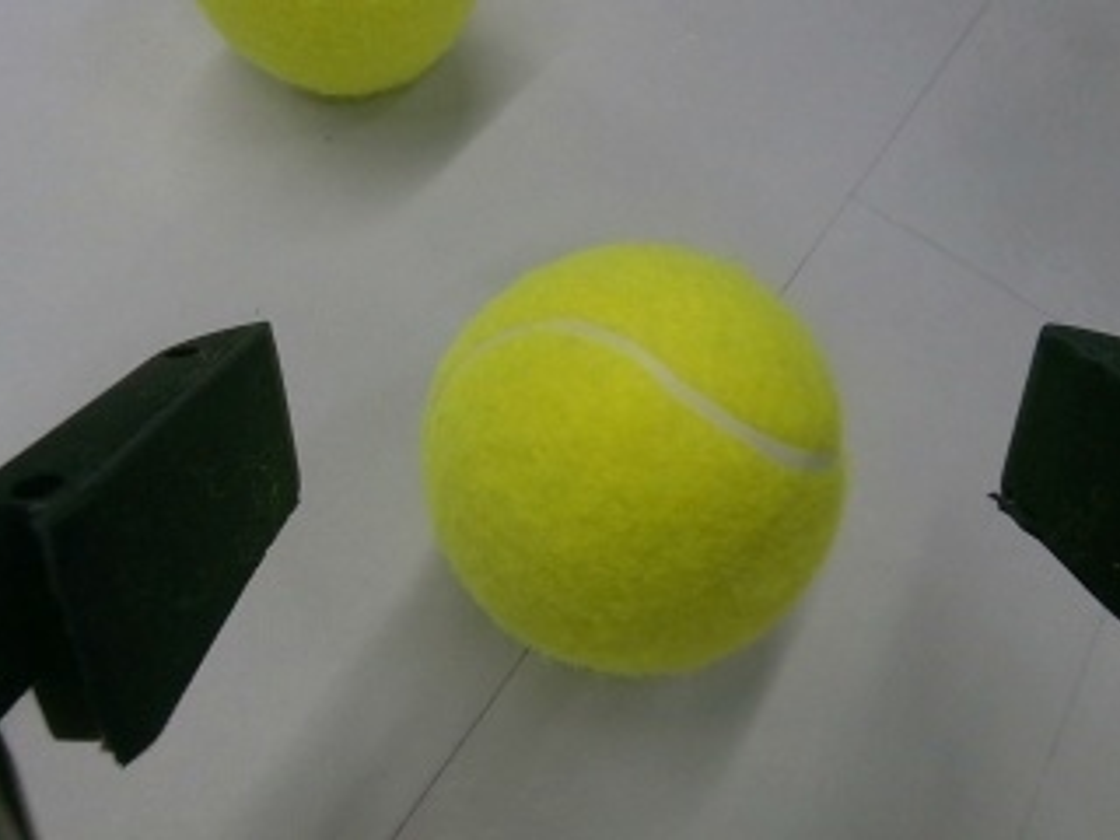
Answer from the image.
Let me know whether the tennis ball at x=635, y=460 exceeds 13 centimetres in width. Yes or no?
No
